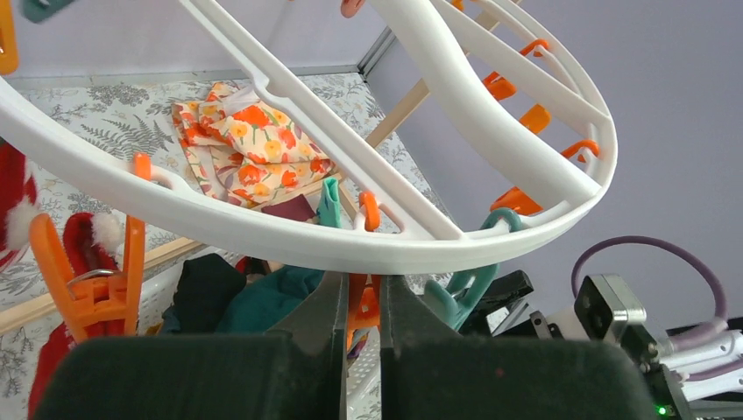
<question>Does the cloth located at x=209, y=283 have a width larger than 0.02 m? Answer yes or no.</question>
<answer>Yes.</answer>
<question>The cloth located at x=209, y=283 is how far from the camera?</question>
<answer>Approximately 424 mm.</answer>
